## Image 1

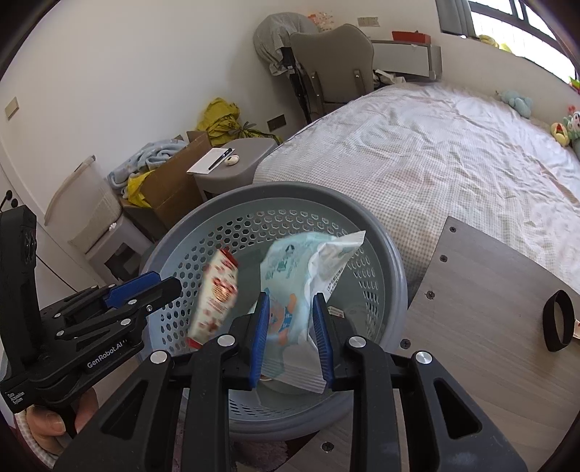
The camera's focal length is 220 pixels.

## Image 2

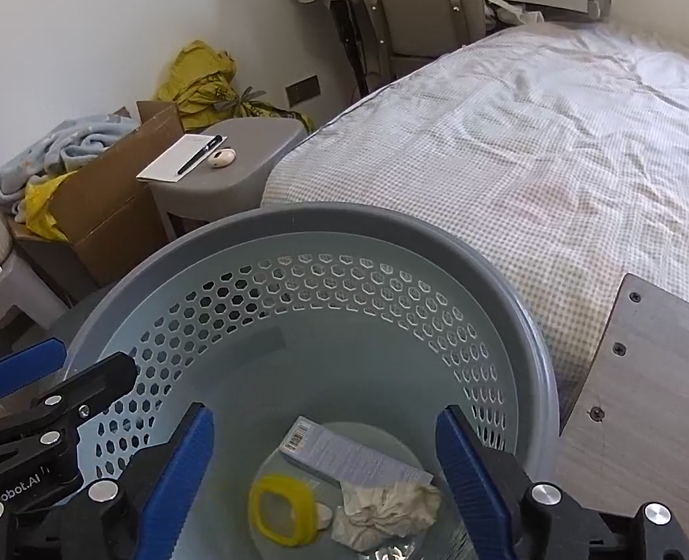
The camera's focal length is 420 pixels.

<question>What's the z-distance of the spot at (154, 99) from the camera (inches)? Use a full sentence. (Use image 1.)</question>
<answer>Seen from the camera, the spot at (154, 99) lies at a depth of 32.9 inches.</answer>
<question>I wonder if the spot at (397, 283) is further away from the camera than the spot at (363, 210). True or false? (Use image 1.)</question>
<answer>False</answer>
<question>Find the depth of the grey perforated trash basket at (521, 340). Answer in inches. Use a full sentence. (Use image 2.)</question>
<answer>The scene depth at the grey perforated trash basket at (521, 340) is 7.0 inches.</answer>
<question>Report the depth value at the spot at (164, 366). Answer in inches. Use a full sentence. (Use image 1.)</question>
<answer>The range from the camera to the spot at (164, 366) is 2.2 inches.</answer>
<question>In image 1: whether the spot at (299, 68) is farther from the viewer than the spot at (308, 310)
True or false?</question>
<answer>True</answer>
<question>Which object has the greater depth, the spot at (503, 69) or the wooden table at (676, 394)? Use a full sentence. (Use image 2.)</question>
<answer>Checking the spot at (503, 69) against the wooden table at (676, 394), the farther from the camera turns out to be the spot at (503, 69).</answer>
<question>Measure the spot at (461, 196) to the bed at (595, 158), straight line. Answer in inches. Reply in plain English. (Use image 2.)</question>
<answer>Straight-line distance, the spot at (461, 196) to the bed at (595, 158): 8.6 inches.</answer>
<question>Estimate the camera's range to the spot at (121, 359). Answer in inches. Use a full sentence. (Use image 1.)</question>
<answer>The range from the camera to the spot at (121, 359) is 3.2 inches.</answer>
